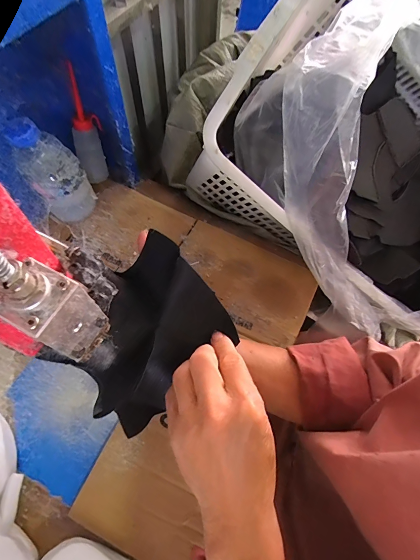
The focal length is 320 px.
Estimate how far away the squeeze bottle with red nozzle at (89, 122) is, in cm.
56.1
